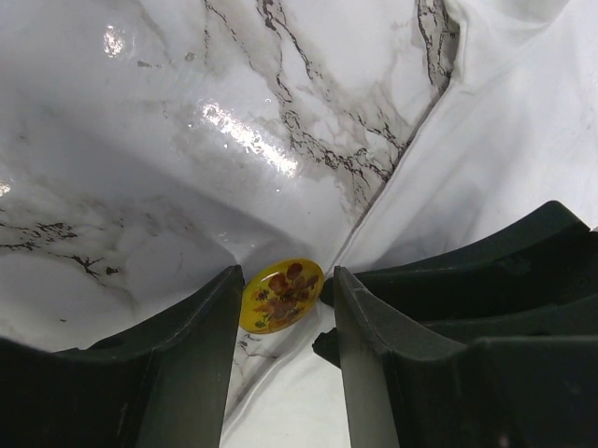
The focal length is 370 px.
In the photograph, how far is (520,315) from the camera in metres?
0.139

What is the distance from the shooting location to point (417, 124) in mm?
174

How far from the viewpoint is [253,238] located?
0.150m

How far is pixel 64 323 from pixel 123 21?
9.8 centimetres

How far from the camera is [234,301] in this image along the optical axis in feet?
0.412

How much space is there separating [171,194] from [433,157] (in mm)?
131

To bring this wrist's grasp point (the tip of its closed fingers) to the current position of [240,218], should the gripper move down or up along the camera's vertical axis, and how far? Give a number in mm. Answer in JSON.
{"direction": "up", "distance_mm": 22}

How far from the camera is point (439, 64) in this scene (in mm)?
167

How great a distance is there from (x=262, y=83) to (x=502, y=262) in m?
0.130

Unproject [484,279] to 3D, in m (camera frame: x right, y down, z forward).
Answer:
(0.085, 0.024, 0.170)

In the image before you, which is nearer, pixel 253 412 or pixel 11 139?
pixel 11 139

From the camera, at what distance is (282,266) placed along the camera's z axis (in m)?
0.156

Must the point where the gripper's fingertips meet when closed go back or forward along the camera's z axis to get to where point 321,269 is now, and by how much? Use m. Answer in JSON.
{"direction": "forward", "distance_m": 0.028}

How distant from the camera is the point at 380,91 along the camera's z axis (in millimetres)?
155

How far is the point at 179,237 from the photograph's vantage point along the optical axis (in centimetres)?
13.3

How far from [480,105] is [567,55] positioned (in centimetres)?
7.9

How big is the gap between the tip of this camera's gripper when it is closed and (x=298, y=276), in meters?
0.014

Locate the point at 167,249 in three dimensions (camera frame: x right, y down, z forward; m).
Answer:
(-0.048, 0.008, 0.132)

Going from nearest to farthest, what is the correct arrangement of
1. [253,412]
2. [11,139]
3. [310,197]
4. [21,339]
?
[11,139] → [21,339] → [310,197] → [253,412]

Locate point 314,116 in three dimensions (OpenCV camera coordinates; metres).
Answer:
(0.005, -0.044, 0.143)

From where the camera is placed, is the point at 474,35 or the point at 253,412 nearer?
the point at 474,35

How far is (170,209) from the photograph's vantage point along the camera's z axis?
0.127 meters

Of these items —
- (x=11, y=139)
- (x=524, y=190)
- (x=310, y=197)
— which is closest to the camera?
(x=11, y=139)

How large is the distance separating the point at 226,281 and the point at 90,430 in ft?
0.244

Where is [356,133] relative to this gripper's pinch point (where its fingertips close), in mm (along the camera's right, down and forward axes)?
(30, -59, 8)

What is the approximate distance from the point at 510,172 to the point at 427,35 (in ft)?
0.389

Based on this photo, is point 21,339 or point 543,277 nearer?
point 21,339
